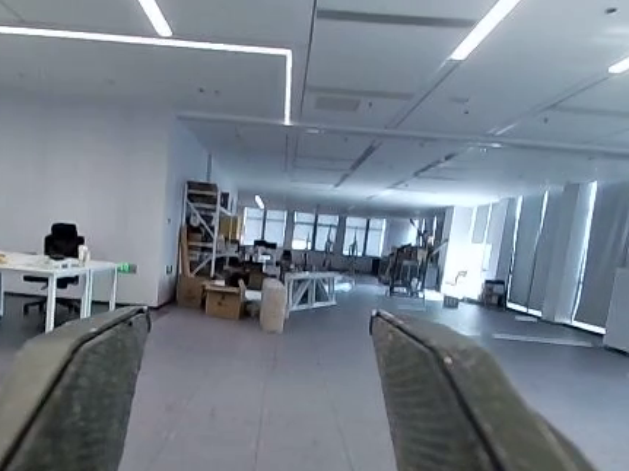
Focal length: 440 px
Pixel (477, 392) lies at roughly 6 cm from the camera.
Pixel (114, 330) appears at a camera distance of 8 cm.
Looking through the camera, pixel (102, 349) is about 7 cm away.
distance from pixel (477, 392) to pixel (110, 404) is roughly 6 cm
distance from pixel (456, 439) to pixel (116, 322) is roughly 6 cm
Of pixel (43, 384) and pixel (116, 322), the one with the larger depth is pixel (116, 322).
